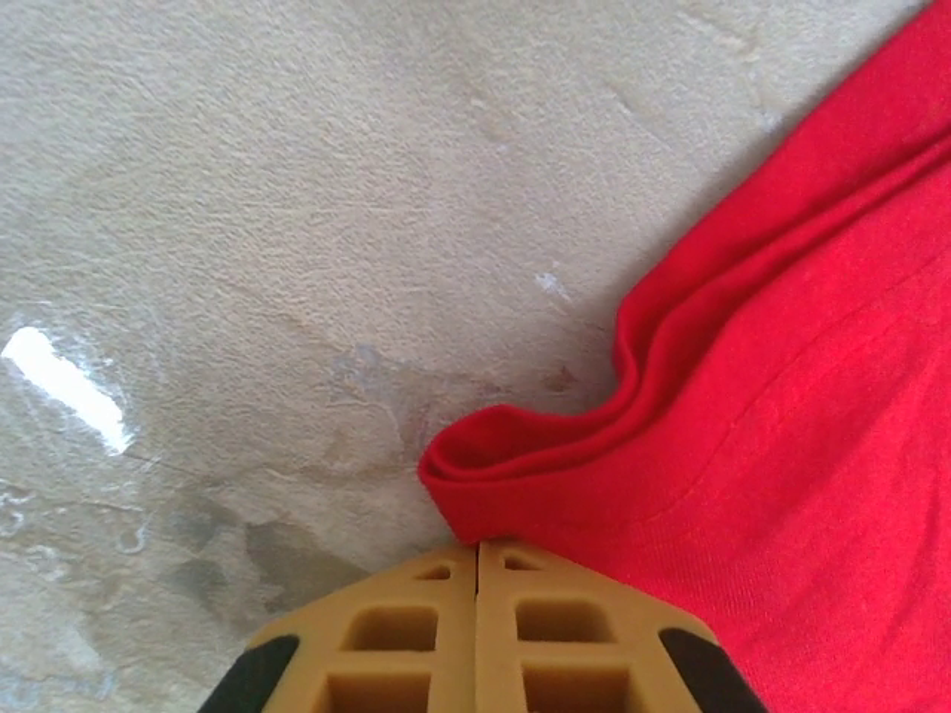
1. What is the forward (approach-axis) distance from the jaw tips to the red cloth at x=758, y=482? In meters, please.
roughly 0.008 meters
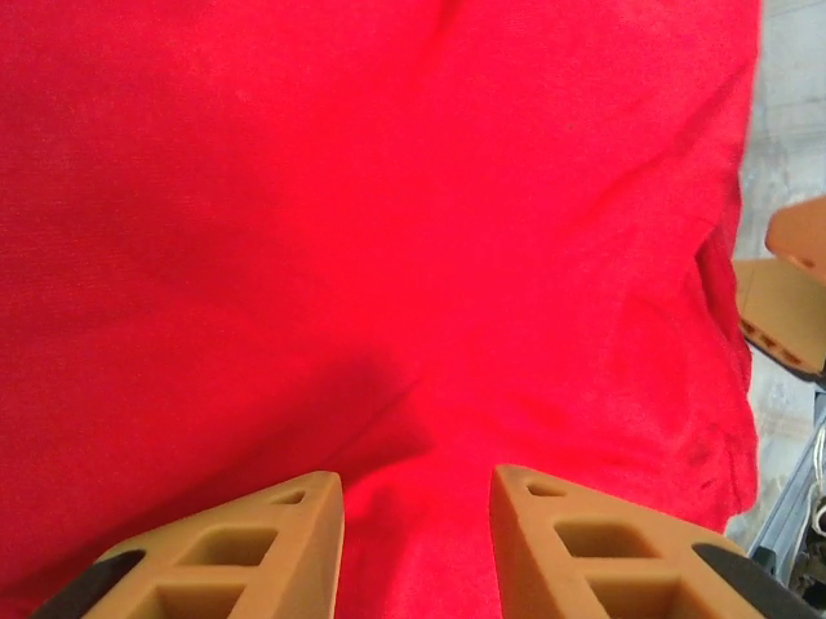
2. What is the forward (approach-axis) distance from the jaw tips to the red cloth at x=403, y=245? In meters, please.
roughly 0.033 meters
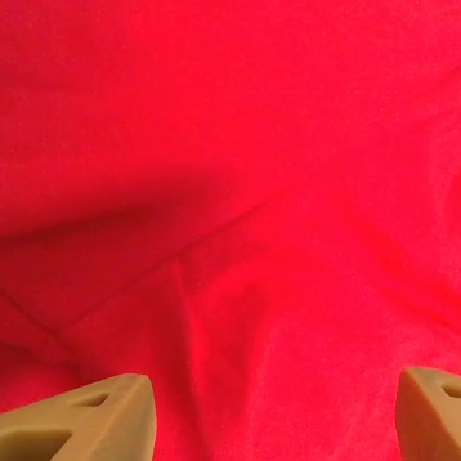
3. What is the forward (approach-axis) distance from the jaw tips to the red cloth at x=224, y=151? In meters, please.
roughly 0.050 meters
